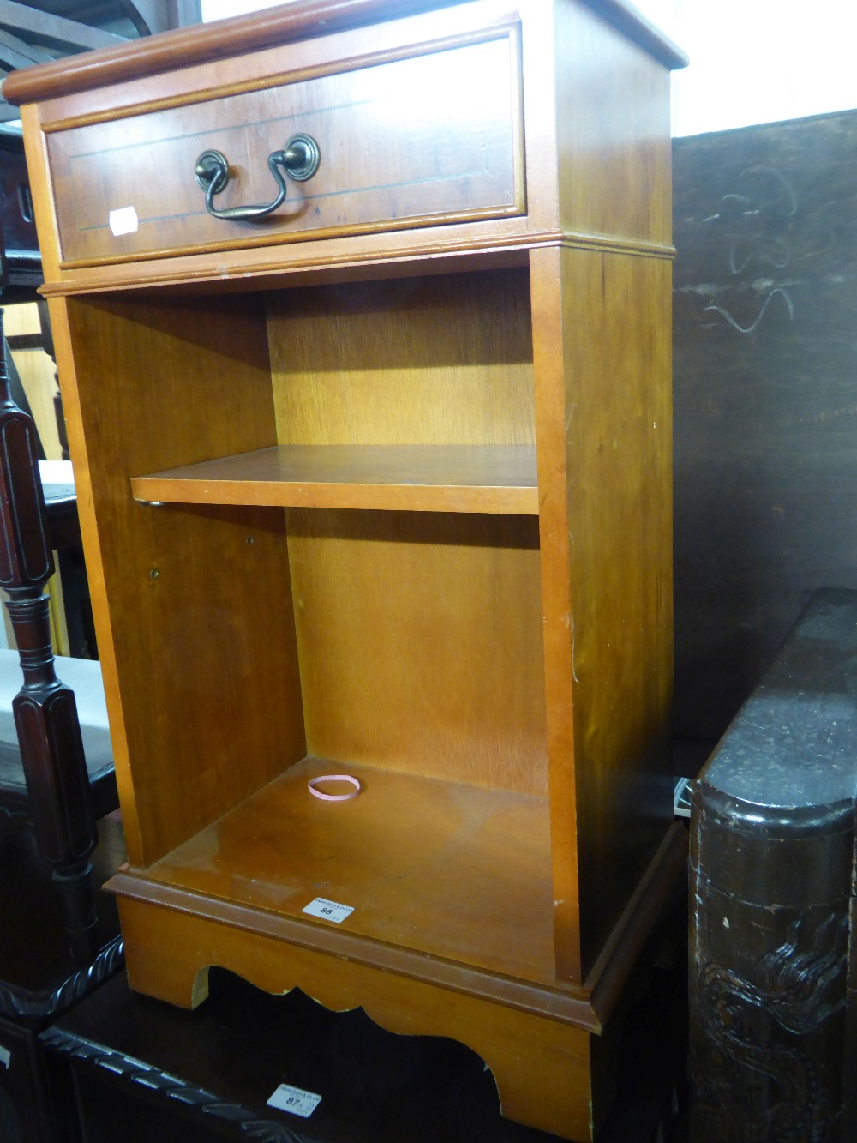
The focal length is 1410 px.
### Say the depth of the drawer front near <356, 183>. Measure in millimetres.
The camera is 1062 millimetres from the drawer front near <356, 183>.

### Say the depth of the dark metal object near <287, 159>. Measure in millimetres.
The camera is 1066 millimetres from the dark metal object near <287, 159>.

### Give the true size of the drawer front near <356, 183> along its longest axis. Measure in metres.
Roughly 0.356 metres at its longest.

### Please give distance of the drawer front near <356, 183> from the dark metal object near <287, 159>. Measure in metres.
~0.056 metres

